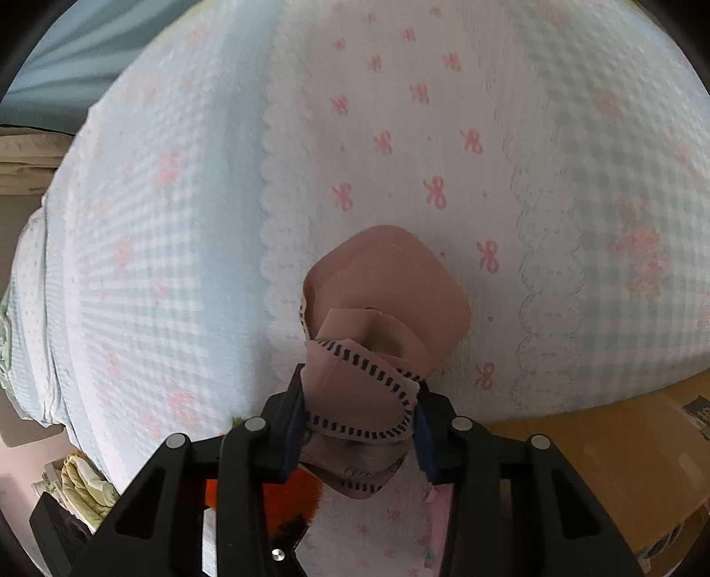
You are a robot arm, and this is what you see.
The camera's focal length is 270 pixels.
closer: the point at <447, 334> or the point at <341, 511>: point at <447, 334>
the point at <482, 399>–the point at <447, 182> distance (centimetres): 11
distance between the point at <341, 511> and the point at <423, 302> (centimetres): 17
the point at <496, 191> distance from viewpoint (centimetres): 11
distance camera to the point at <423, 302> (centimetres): 10
